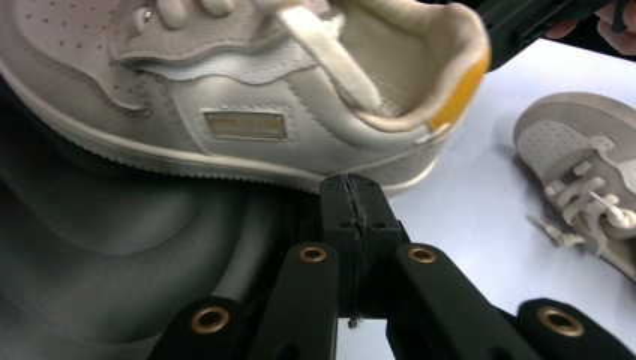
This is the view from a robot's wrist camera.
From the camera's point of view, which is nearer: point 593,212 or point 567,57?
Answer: Point 593,212.
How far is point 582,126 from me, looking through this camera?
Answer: 8.8 in.
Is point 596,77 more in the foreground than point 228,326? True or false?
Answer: False.
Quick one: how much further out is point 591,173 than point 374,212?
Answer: 5.1 in.
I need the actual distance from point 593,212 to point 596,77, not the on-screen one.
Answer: 8.9 in.
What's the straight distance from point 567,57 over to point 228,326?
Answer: 18.4 in.
